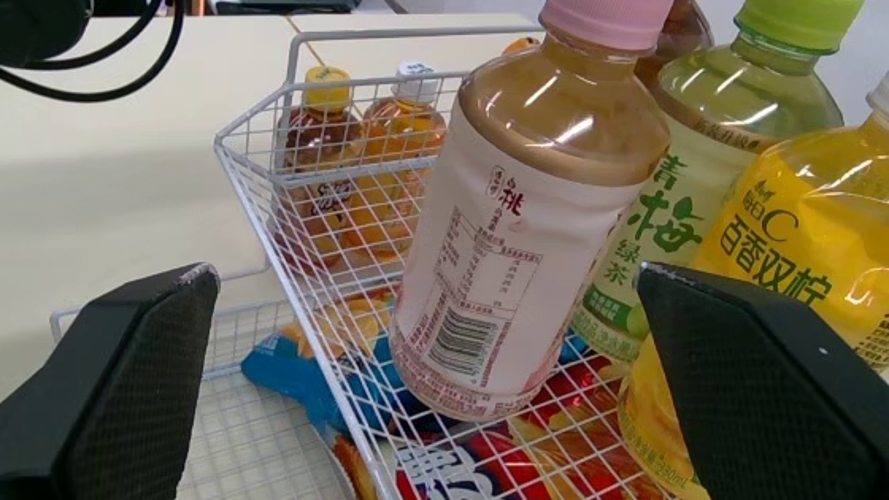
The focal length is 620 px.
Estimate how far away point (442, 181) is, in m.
0.19
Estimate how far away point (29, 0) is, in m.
0.25
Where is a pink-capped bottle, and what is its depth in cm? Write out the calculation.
Location: (559, 135)
Opposite edges: (446, 137), (614, 223)
Apparent size = sqrt((614 - 446)^2 + (223 - 137)^2) = 189 px
Real size: about 5.4 cm
Depth = focal length * real size / apparent size = 620 * 5.4 / 189 = 17.7 cm
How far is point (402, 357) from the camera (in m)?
0.24
